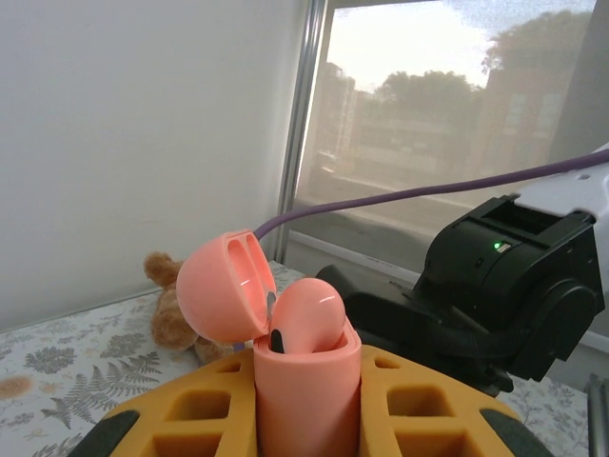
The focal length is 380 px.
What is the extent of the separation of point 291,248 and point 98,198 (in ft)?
1.814

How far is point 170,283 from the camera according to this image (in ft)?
1.974

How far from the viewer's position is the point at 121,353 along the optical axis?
0.535m

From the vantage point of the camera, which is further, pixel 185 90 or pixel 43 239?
pixel 185 90

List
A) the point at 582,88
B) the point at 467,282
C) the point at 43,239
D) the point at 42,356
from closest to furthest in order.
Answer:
the point at 467,282 < the point at 42,356 < the point at 43,239 < the point at 582,88

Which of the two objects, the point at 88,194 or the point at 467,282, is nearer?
the point at 467,282

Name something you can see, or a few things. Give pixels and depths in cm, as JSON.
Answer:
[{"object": "salmon-pink charging case", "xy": [306, 390], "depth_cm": 6.3}]

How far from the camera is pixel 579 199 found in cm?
20.5

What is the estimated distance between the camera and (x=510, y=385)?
216 millimetres

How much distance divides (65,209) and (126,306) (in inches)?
7.62

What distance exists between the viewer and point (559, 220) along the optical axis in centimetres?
20.1

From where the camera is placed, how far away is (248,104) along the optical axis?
86.9 cm

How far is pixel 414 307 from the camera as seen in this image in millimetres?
186

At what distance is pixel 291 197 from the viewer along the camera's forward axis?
1014 mm

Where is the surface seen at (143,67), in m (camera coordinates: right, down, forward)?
(-0.278, -0.286, 0.657)

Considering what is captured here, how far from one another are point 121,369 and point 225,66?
2.014 feet

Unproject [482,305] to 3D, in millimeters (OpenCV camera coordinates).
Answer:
(96, 40, 195)

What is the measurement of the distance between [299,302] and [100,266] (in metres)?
0.728
